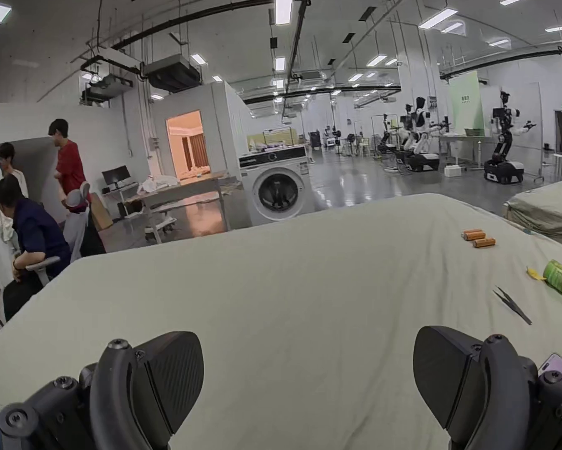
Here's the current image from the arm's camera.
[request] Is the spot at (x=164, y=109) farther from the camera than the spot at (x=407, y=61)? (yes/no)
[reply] Yes.
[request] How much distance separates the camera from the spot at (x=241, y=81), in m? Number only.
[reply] 7.84
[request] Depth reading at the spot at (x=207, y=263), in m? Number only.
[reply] 0.77
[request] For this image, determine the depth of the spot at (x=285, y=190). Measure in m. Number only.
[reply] 2.19
